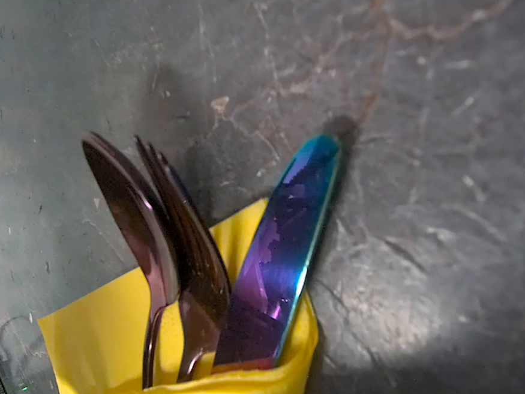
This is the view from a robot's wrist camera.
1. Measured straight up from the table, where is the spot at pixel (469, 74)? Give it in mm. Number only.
0
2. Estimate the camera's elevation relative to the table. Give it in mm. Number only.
65
